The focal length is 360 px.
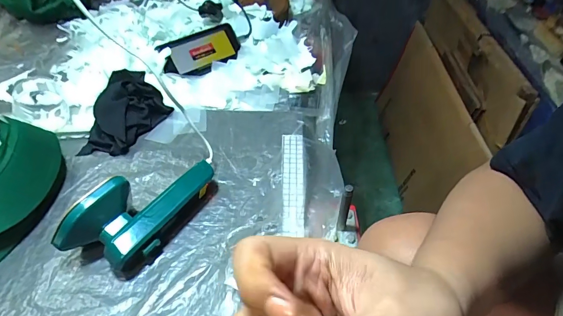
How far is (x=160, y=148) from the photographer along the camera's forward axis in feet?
1.79

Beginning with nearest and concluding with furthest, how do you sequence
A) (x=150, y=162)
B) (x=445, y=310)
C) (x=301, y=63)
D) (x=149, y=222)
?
(x=445, y=310) → (x=149, y=222) → (x=150, y=162) → (x=301, y=63)

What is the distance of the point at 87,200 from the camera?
1.294 feet

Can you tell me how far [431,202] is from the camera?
1.44 meters

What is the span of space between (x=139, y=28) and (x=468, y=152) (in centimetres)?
138.8

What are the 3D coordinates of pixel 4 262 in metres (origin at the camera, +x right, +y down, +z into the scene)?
(-0.324, 0.122, 0.417)

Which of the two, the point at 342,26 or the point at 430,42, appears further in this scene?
the point at 430,42

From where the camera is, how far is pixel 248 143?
559 millimetres

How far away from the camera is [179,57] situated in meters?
0.67

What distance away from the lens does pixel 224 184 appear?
1.650ft

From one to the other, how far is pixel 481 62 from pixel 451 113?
0.37 meters

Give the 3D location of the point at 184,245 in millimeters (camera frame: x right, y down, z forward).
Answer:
(-117, 106, 434)

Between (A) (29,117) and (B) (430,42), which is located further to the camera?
(B) (430,42)

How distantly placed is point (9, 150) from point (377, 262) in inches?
17.69

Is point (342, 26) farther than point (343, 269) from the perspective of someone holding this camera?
Yes

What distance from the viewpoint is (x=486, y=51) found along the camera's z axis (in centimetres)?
117.2

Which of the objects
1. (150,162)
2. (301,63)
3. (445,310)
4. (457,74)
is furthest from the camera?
(457,74)

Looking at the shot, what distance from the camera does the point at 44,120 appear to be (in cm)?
57.8

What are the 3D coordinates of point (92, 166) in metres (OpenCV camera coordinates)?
(-0.277, 0.013, 0.524)

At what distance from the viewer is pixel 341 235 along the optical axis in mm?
462

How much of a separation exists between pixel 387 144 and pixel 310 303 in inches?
64.92

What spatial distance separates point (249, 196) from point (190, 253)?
10.6 cm

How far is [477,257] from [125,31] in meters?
0.71
